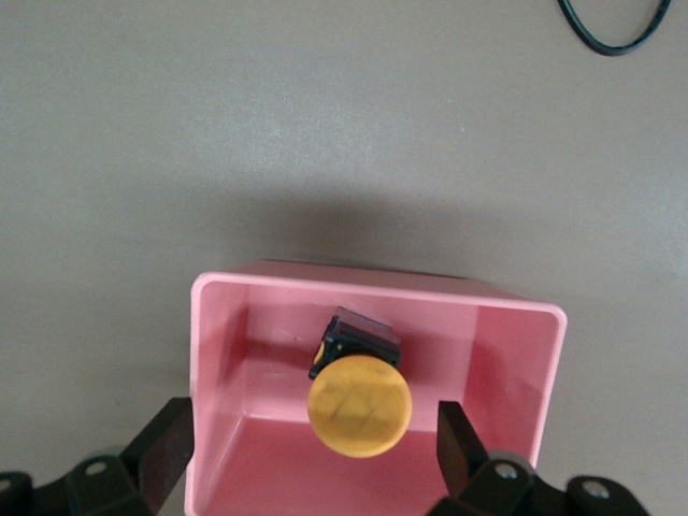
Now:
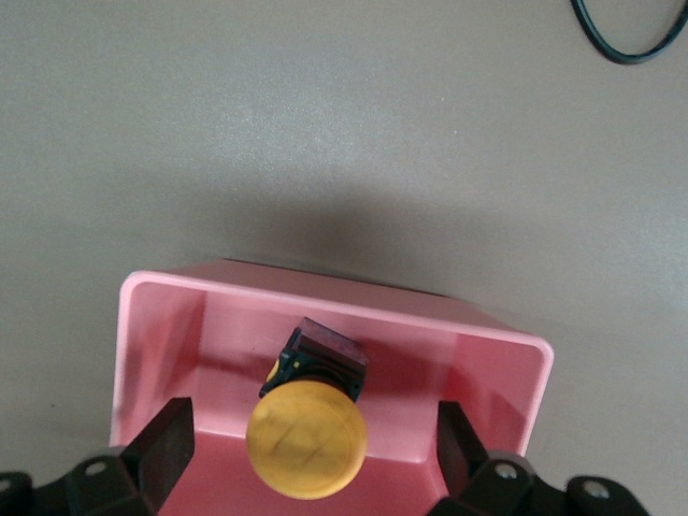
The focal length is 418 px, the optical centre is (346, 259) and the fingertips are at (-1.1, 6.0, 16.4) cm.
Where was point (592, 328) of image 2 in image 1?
[600, 297]
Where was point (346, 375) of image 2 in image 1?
[384, 352]
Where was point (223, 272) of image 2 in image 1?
[271, 269]
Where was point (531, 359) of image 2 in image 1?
[547, 325]
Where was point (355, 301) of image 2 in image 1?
[385, 285]
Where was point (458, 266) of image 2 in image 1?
[473, 249]
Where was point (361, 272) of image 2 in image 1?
[388, 262]
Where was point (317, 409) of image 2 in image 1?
[368, 378]
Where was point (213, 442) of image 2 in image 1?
[266, 426]
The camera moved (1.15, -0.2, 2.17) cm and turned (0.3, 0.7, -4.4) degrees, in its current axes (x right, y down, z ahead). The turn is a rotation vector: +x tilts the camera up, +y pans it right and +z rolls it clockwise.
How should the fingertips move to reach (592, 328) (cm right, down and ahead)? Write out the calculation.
Match in image 1: (600, 297)
Lens distortion: small
Corrected for the turn = (600, 297) rotated by (-0.3, -0.7, 4.4) degrees = (590, 318)
Parallax in y = 318 − 328 = -10 px
Pixels from centre = 318 − 259 = 59 px
Depth = (focal length × move down − pixels from centre × move ahead) ÷ parallax = (418 × (-0.2) − 59 × 2.17) ÷ (-10) = (-83.6 − 128.03) ÷ (-10) = -211.63 ÷ (-10) = 21.2 cm
Right of the camera = (x − centre x) × depth ÷ focal length = (592 − 346) × 21.2 ÷ 418 = 12.5 cm
Down from the camera = (y − centre y) × depth ÷ focal length = (328 − 259) × 21.2 ÷ 418 = 3.5 cm
Offset = (right, down, depth) − fingertips = (12.5, 3.5, 21.2) − (-1.1, 6.0, 16.4) = (13.6, -2.5, 4.8) cm
Between the fingers? no
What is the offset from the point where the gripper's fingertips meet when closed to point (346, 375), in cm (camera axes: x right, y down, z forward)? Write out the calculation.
Match in image 1: (384, 352)
Lens distortion: small
Corrected for the turn = (384, 352) rotated by (-0.3, -0.7, 4.4) degrees = (372, 357)
Parallax in x = 372 − 346 = 26 px
Pixels from centre = 372 − 346 = 26 px
Depth = (focal length × move right − pixels from centre × move ahead) ÷ parallax = (418 × 1.15 − 26 × 2.17) ÷ 26 = (480.7 − 56.42) ÷ 26 = 424.28 ÷ 26 = 16.3 cm
Right of the camera = (x − centre x) × depth ÷ focal length = (346 − 346) × 16.3 ÷ 418 = 0.0 cm
Down from the camera = (y − centre y) × depth ÷ focal length = (375 − 259) × 16.3 ÷ 418 = 4.5 cm
Offset = (right, down, depth) − fingertips = (0.0, 4.5, 16.3) − (-1.1, 6.0, 16.4) = (1.1, -1.5, -0.1) cm
Between the fingers? maybe
